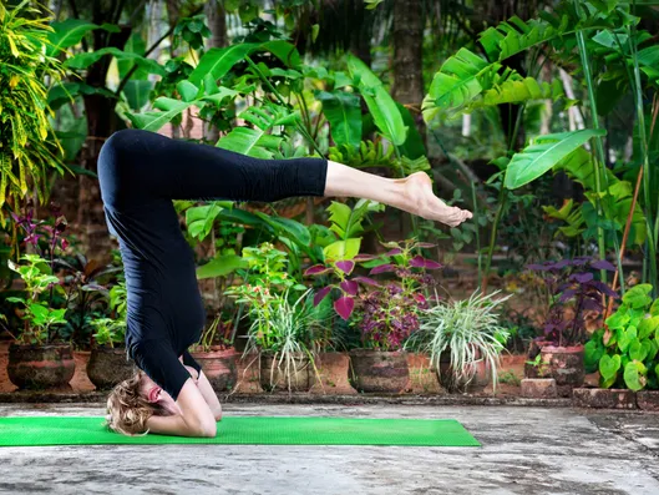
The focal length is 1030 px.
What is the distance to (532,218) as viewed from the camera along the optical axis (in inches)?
313

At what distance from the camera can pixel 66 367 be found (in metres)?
5.80

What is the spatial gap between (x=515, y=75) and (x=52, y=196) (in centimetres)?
508

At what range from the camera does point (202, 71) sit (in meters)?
6.64

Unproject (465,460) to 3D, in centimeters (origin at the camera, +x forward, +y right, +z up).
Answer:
(402, 53, -83)

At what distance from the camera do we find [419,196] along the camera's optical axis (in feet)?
12.6

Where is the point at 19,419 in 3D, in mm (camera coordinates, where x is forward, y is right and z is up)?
(4841, -1463, -811)

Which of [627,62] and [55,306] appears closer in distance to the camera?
[627,62]

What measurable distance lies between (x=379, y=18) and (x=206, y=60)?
11.4ft

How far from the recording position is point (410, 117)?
7108mm

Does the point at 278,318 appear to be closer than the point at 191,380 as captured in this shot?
No

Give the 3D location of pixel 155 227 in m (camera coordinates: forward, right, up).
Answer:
(4.28, -0.73, 0.08)

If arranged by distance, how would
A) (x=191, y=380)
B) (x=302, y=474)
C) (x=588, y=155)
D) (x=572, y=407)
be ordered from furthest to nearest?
(x=588, y=155), (x=572, y=407), (x=191, y=380), (x=302, y=474)

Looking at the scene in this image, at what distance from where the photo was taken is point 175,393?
428 cm

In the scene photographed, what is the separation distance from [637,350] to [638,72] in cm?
158

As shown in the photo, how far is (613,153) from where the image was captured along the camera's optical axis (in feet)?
66.2

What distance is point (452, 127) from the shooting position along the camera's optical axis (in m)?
24.1

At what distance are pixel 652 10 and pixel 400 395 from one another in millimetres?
3758

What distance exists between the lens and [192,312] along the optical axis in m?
4.49

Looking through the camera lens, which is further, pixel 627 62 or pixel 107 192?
pixel 627 62

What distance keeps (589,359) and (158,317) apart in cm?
266

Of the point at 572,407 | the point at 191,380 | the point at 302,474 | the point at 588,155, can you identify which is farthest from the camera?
the point at 588,155

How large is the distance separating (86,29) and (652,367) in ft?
15.3
